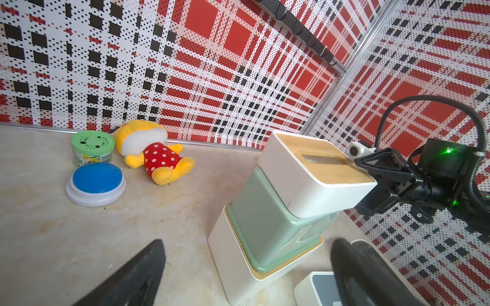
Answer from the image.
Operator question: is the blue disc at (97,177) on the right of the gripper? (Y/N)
N
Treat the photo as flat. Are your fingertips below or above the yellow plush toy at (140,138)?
below
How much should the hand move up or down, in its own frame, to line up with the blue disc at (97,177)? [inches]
4.0 inches down
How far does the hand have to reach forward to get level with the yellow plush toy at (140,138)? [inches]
12.2 inches
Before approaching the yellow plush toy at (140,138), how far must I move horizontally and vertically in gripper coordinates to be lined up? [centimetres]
25.2 centimetres left, 6.9 centimetres down
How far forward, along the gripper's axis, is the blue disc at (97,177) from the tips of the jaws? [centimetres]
20.7 centimetres
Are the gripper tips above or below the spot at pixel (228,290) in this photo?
above
